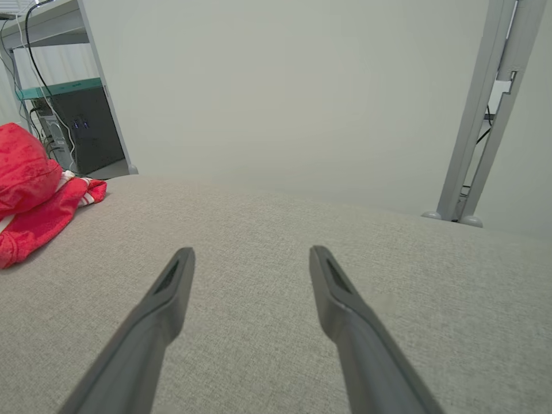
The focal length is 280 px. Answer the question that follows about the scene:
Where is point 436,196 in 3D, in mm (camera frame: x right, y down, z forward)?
(324, -20, 610)

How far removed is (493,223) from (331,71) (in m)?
0.438

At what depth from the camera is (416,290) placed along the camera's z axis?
0.233 meters

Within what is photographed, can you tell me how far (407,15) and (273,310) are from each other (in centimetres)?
54.1

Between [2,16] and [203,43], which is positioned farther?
[2,16]

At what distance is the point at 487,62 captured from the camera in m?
0.491

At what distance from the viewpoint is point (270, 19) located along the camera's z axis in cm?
59.8

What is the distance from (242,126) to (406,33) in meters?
0.382

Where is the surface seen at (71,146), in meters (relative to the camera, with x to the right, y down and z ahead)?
(-1.069, -0.318, 1.399)

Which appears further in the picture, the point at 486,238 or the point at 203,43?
the point at 203,43

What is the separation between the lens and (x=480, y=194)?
58.0 cm

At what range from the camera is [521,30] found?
0.461 metres

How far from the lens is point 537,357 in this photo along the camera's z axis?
178 millimetres

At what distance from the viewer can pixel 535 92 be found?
482mm

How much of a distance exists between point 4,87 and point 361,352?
2.524 m

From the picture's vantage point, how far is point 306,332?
0.641 feet

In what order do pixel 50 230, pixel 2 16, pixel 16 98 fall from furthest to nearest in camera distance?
pixel 16 98, pixel 2 16, pixel 50 230

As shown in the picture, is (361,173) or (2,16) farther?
(2,16)

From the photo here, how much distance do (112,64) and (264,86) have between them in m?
0.505

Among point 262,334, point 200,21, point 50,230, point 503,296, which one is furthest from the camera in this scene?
point 200,21

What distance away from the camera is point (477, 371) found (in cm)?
17.0

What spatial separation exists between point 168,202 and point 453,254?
0.357 meters

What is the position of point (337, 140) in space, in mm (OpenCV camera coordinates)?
(132, -144, 644)
